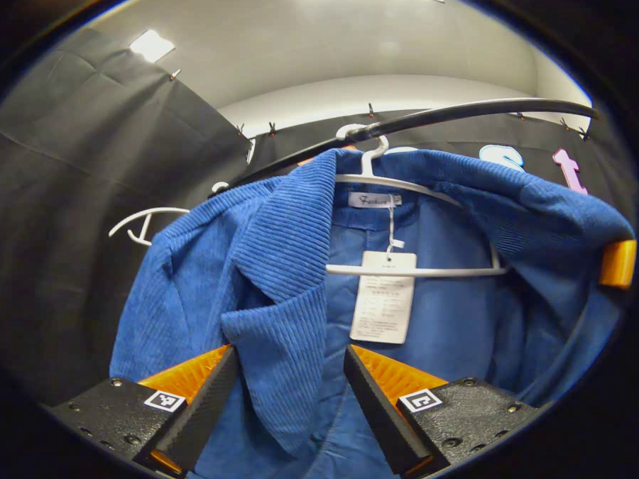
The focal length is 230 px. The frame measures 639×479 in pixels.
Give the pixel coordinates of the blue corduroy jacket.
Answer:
(282, 263)

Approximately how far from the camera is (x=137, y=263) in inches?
21.80

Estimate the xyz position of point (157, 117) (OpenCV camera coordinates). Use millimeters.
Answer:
(-591, -529, 567)

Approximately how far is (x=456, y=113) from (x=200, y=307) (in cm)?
32.5

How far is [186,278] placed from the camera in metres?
0.171

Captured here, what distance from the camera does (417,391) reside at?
0.077 meters

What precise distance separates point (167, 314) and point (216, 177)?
94.1 centimetres

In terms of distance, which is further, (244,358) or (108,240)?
(108,240)

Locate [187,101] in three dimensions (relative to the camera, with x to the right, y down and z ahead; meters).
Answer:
(-0.555, -0.690, 0.687)

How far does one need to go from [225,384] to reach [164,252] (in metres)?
0.128

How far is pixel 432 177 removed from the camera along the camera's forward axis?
0.686 ft

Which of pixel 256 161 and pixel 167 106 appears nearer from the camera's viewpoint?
pixel 167 106

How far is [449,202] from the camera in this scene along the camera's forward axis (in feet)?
0.701

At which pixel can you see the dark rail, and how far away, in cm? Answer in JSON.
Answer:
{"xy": [445, 114], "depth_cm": 17.7}

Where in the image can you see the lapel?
(275,334)

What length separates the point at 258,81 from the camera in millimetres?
1715

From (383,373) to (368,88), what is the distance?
7.621ft

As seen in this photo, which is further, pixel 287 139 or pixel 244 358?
pixel 287 139

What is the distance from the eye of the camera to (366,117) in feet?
2.996

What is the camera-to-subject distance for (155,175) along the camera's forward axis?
614 mm
